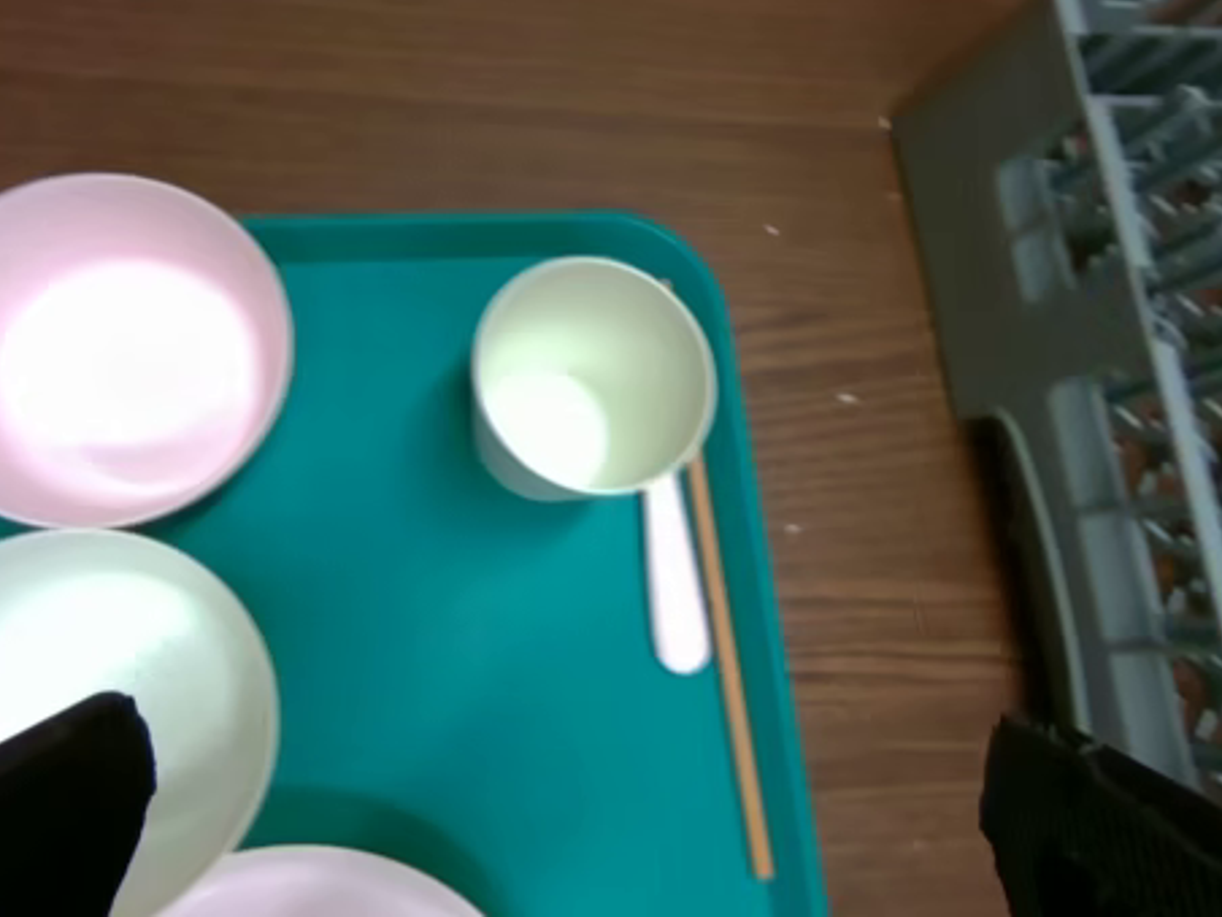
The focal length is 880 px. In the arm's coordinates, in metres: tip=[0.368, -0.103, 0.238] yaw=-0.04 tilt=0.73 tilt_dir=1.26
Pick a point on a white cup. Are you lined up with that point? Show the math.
White cup: pixel (596, 377)
Going straight down, the gripper lands at: (412, 678)
Offset right in the picture ≈ 0.065 m
Offset up in the picture ≈ 0.116 m
Picture right, in the arm's axes = (cos(yaw), sin(yaw)) = (cos(-0.04), sin(-0.04)) = (0.999, -0.040)
Picture up, in the arm's axes = (-sin(yaw), cos(yaw)) = (0.040, 0.999)
Move = offset right × picture right + offset up × picture up = 0.065 × (0.999, -0.040) + 0.116 × (0.040, 0.999) = (0.070, 0.113) m
Goal = tip + move = (0.368, -0.103) + (0.070, 0.113) = (0.438, 0.010) m
Distance to move = √(0.070² + 0.113²) = 0.133 m
Lined up (within 0.02 m)? 0.133 ≥ 0.02, so no
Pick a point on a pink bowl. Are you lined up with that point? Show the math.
Pink bowl: pixel (90, 317)
Going straight down, the gripper lands at: (412, 678)
Offset right in the picture ≈ -0.123 m
Offset up in the picture ≈ 0.126 m
Picture right, in the arm's axes = (cos(yaw), sin(yaw)) = (cos(-0.04), sin(-0.04)) = (0.999, -0.040)
Picture up, in the arm's axes = (-sin(yaw), cos(yaw)) = (0.040, 0.999)
Move = offset right × picture right + offset up × picture up = -0.123 × (0.999, -0.040) + 0.126 × (0.040, 0.999) = (-0.118, 0.131) m
Goal = tip + move = (0.368, -0.103) + (-0.118, 0.131) = (0.250, 0.028) m
Distance to move = √((-0.118)² + 0.131²) = 0.176 m
Lined up (within 0.02 m)? 0.176 ≥ 0.02, so no
